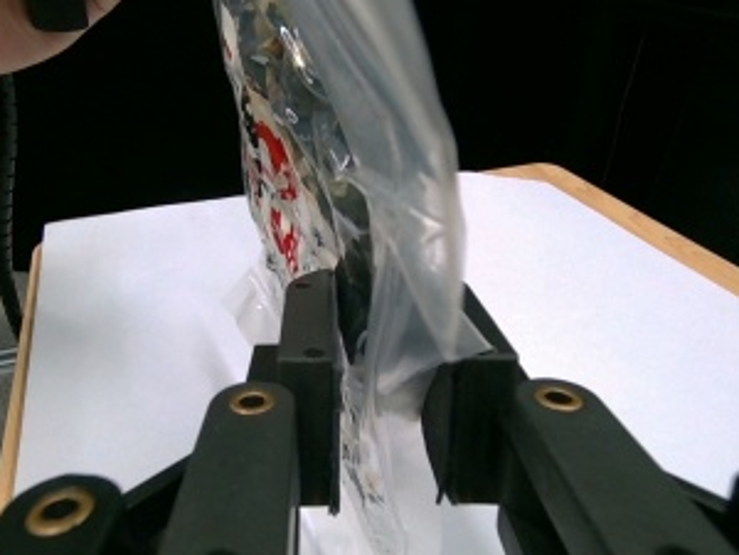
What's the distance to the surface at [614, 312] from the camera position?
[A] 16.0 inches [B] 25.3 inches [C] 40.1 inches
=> [A]
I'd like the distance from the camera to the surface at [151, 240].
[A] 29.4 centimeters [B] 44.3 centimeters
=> [B]
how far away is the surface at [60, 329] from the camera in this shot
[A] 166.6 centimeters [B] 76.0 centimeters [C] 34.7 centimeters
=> [C]
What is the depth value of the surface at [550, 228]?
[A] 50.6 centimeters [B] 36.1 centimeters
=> [A]
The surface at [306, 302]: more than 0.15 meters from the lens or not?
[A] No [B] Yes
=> [A]
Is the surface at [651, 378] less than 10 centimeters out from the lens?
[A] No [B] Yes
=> [A]
